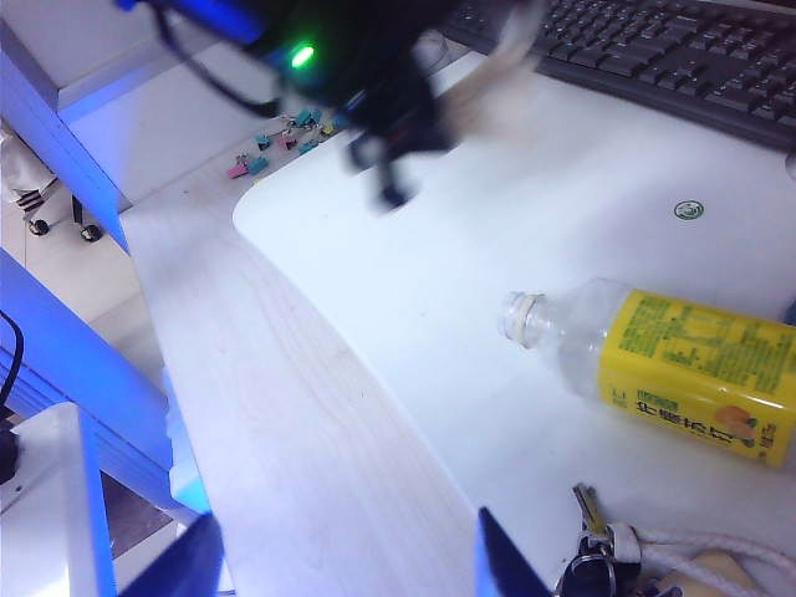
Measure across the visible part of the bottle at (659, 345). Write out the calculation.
Real size ≈ 6.2 cm
Opposite edges: (641, 417), (671, 298)
Size in pixels = √((671 − 641)² + (417 − 298)²) = 123 px
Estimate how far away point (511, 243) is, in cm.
42.6
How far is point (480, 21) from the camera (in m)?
0.631
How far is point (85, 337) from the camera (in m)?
1.141
